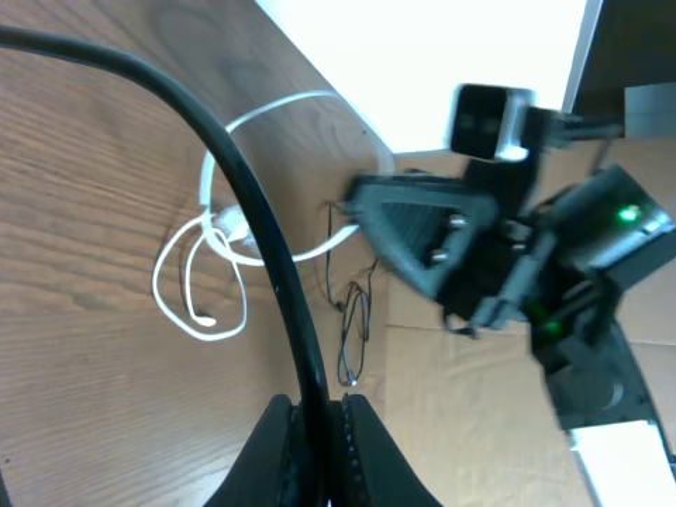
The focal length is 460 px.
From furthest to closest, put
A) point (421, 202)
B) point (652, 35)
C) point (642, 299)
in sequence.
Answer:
point (642, 299) → point (652, 35) → point (421, 202)

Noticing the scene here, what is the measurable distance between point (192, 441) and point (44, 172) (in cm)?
27.5

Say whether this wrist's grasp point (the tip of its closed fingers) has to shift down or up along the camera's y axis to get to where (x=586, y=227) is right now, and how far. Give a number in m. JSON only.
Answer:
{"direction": "up", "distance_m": 0.051}

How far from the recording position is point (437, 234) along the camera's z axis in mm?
254

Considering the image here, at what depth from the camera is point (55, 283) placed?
0.297 meters

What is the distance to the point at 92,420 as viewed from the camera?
322 millimetres

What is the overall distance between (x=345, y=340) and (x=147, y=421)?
479 mm

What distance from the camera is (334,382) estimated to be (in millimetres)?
774

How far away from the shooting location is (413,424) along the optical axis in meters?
1.062

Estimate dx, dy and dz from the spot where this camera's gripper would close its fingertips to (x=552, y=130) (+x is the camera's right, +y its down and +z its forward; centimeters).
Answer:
(12.8, -10.5, 17.1)

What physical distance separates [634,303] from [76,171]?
0.919 metres

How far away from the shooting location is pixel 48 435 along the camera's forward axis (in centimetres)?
29.1

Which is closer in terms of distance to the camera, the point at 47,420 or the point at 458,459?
the point at 47,420

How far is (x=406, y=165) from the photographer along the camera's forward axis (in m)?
1.102

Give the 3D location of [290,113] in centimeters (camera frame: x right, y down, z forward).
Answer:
(-6.6, -19.2, 62.7)

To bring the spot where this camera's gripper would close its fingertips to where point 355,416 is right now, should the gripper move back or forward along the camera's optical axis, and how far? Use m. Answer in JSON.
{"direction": "back", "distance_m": 0.019}

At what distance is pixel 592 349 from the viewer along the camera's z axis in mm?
303

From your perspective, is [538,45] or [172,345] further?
[538,45]

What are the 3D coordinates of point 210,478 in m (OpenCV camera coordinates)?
(-0.129, 0.226, 0.452)

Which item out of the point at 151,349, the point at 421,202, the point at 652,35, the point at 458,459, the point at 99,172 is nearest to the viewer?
the point at 421,202

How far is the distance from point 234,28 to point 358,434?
520 mm

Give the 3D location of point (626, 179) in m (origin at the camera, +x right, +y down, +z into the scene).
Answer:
(0.178, -0.046, 0.289)

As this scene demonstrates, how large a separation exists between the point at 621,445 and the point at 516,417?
2.383 ft

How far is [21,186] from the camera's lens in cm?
27.4

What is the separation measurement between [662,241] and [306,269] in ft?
1.488

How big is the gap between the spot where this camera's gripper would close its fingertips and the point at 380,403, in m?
1.007
